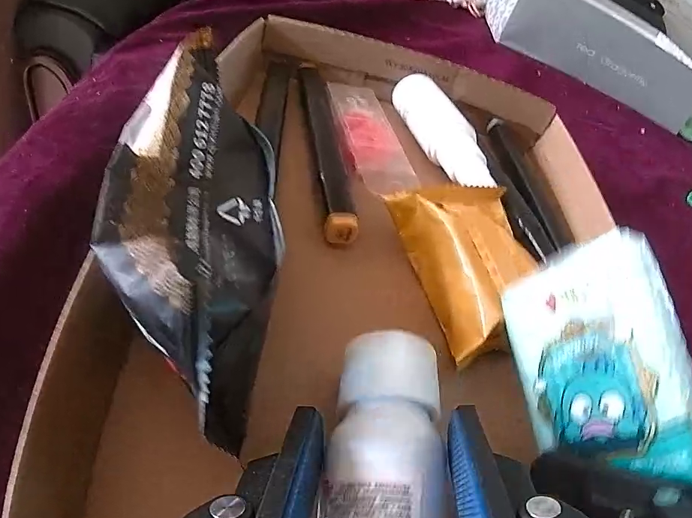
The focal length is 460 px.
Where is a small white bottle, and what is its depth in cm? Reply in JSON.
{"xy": [383, 496], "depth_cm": 9.8}
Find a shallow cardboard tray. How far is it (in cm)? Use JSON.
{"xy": [55, 354], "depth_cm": 9.1}
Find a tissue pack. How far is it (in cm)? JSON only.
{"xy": [609, 354], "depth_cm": 11.4}
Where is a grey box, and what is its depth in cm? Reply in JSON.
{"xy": [597, 39], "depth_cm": 41.1}
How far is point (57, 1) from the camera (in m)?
0.716
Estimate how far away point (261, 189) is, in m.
0.137
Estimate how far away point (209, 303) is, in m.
0.098
